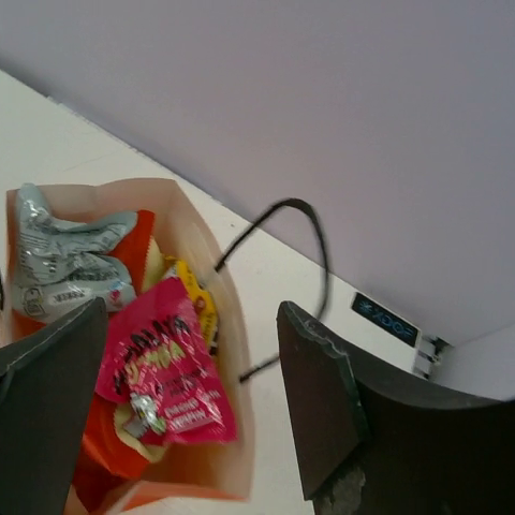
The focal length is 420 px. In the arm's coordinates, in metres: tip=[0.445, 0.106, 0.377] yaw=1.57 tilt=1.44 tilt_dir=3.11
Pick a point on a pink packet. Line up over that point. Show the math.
Pink packet: at (158, 367)
Going straight down, the gripper lands at: (146, 394)
Gap right in the picture ≈ 0.005 m
Gap up in the picture ≈ 0.015 m
Picture right, in the arm's axes = (cos(yaw), sin(yaw)) = (cos(1.57), sin(1.57)) = (0.001, 1.000)
Picture up, in the arm's axes = (-sin(yaw), cos(yaw)) = (-1.000, 0.001)
Move = gap right × picture right + gap up × picture up = 0.005 × (0.001, 1.000) + 0.015 × (-1.000, 0.001) = (-0.015, 0.005) m
Target = tip + move = (0.445, 0.106) + (-0.015, 0.005) = (0.430, 0.111) m
Length of the move = √((-0.015)² + 0.005²) = 0.016 m
Already lined up (within 0.02 m)? 0.016 < 0.02, so yes
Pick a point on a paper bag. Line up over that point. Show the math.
Paper bag: at (193, 471)
Going straight down, the gripper lands at: (146, 394)
Gap right in the picture ≈ 0.032 m
Gap up in the picture ≈ -0.041 m
Picture right, in the arm's axes = (cos(yaw), sin(yaw)) = (cos(1.57), sin(1.57)) = (0.001, 1.000)
Picture up, in the arm's axes = (-sin(yaw), cos(yaw)) = (-1.000, 0.001)
Move = gap right × picture right + gap up × picture up = 0.032 × (0.001, 1.000) + (-0.041) × (-1.000, 0.001) = (0.041, 0.032) m
Target = tip + move = (0.445, 0.106) + (0.041, 0.032) = (0.486, 0.138) m
Length of the move = √(0.041² + 0.032²) = 0.052 m
Already lined up (within 0.02 m)? 0.052 ≥ 0.02, so no
